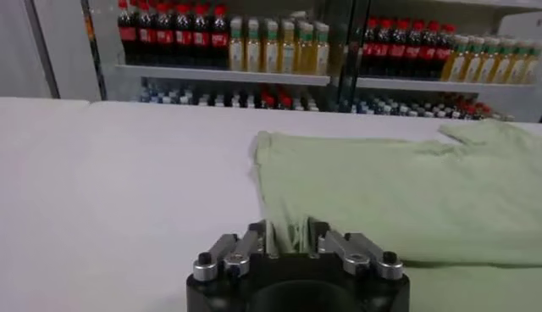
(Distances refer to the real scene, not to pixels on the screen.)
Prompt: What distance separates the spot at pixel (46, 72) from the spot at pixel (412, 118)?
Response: about 203.0 centimeters

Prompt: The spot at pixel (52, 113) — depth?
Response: about 45.0 centimeters

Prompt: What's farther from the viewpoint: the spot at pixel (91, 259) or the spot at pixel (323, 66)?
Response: the spot at pixel (323, 66)

